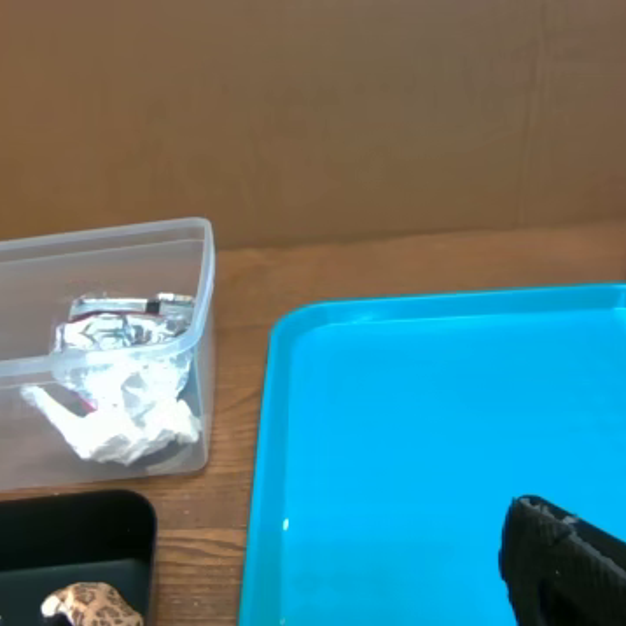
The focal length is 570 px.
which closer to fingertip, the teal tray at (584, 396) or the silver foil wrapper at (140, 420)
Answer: The silver foil wrapper.
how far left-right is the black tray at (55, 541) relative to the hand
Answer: 8.9 centimetres to the left.
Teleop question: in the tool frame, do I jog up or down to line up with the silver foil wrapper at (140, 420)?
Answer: Down.
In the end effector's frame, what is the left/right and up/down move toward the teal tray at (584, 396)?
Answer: 21.4 centimetres to the right, 12.3 centimetres down.
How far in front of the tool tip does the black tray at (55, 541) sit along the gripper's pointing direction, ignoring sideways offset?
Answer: 13.4 centimetres.
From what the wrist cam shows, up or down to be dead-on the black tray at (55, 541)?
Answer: Down.
